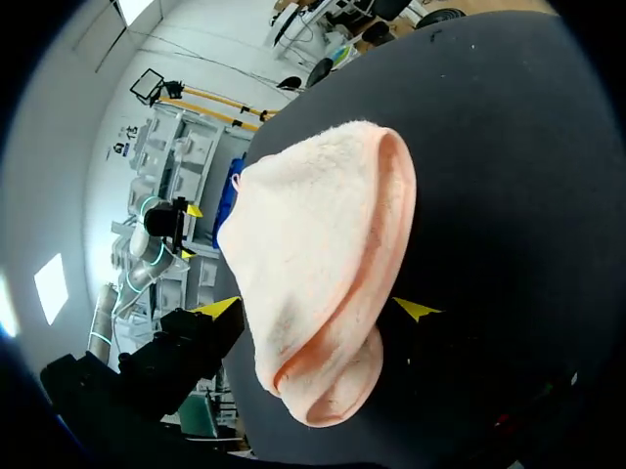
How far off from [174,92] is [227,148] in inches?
35.37

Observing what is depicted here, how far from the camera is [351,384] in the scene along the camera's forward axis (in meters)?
0.097

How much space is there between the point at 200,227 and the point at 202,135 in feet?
3.084

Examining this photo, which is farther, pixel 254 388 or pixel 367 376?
pixel 254 388

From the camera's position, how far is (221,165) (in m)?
1.866

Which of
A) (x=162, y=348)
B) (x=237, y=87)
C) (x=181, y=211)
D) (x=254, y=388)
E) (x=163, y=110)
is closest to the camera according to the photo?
(x=162, y=348)

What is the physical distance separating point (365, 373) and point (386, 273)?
0.063m

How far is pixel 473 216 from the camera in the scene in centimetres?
7.5

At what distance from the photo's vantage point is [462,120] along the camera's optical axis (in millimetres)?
81

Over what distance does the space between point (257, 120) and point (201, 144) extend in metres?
0.648

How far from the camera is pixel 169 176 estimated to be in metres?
1.629

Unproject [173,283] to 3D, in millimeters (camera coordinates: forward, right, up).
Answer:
(1814, -1588, -563)

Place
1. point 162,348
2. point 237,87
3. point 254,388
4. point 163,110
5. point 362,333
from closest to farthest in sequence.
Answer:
point 162,348, point 362,333, point 254,388, point 163,110, point 237,87

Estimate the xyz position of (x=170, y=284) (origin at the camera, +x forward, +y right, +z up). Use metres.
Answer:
(1.797, -1.623, -0.574)

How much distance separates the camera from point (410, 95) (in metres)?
0.116

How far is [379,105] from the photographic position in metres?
0.145

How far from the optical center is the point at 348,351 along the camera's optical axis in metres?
0.091

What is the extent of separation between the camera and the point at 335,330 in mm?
97

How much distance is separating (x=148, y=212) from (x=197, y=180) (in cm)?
149.2

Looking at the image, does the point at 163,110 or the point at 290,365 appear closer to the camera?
the point at 290,365

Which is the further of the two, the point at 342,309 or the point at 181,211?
the point at 181,211

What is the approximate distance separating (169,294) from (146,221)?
6.666 ft

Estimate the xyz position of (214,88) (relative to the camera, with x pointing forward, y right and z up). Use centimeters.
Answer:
(156.9, -108.5, 151.8)
